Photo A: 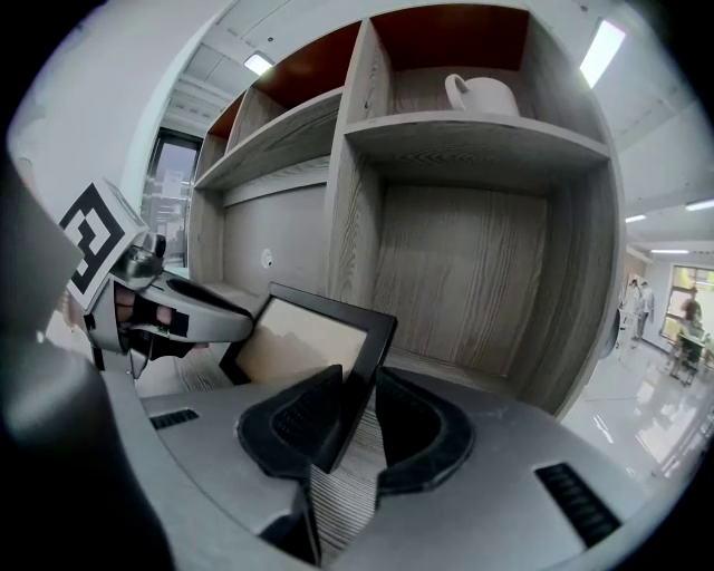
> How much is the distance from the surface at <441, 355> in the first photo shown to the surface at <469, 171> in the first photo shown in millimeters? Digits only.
262
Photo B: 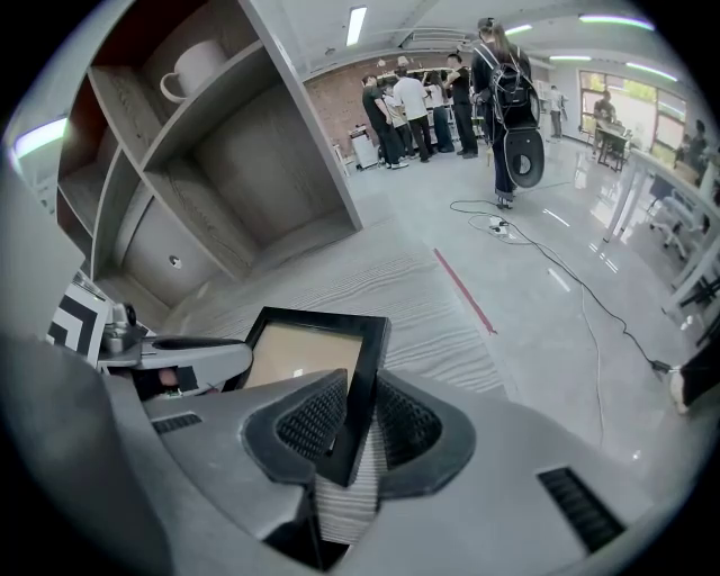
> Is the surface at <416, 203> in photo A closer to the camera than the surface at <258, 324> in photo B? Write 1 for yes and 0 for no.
0
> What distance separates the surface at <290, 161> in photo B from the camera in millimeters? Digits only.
263
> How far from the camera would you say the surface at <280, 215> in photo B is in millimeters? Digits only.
339
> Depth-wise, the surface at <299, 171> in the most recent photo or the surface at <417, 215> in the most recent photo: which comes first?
surface at <299, 171> in the most recent photo
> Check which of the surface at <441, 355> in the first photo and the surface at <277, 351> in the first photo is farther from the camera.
surface at <441, 355> in the first photo
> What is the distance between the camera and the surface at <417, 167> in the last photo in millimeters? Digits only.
2487
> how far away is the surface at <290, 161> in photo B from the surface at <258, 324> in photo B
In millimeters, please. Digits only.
294
